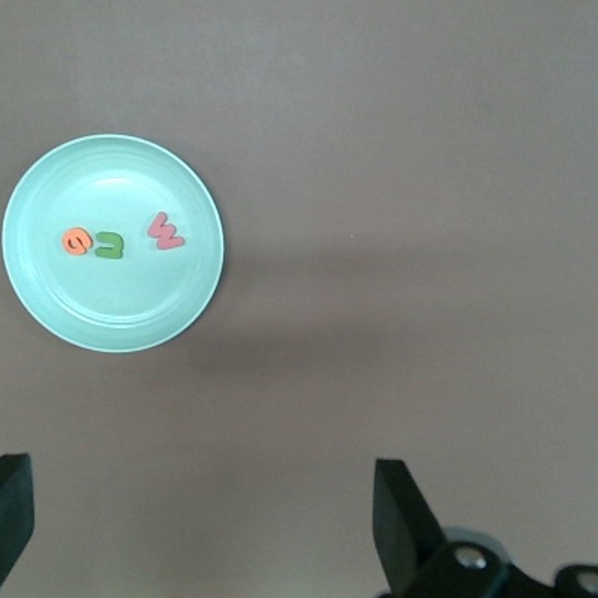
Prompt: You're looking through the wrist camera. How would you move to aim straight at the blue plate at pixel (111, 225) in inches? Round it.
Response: Slide 4 inches left and 2 inches up.

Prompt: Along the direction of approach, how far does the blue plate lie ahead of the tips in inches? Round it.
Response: 15 inches more.

